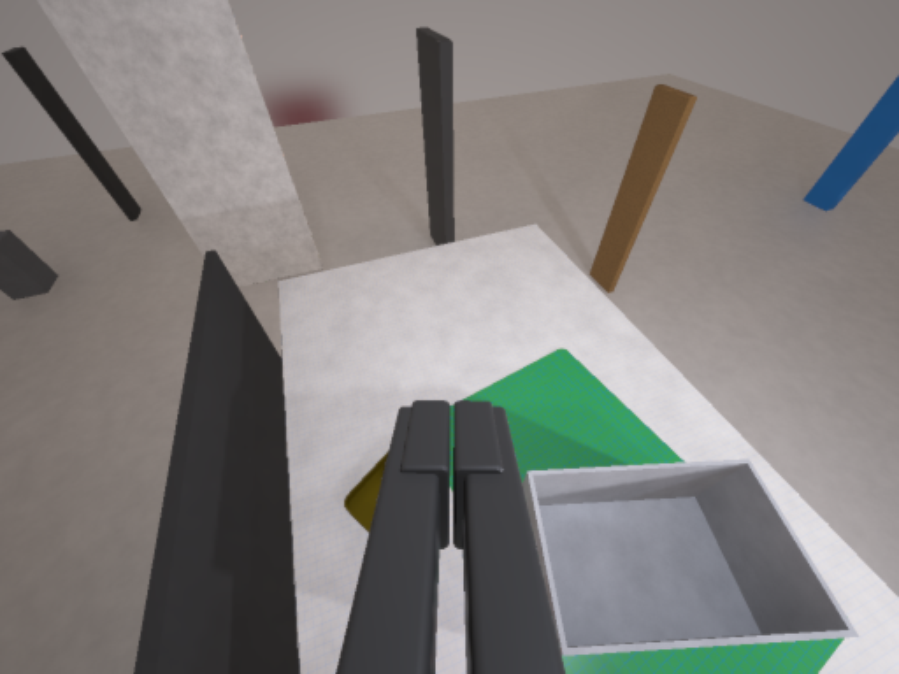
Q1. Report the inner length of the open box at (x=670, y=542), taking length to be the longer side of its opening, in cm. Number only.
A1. 25.9

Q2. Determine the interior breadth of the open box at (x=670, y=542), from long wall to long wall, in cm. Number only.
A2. 15.4

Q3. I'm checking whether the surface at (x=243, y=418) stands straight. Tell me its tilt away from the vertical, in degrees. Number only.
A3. 0

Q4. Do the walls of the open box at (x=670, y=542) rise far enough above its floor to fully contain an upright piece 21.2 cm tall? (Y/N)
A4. N.

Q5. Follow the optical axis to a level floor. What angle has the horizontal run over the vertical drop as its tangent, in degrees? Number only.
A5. 41

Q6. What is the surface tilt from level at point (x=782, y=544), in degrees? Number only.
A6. 90

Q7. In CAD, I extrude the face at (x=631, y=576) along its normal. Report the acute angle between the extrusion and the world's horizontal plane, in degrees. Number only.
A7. 90

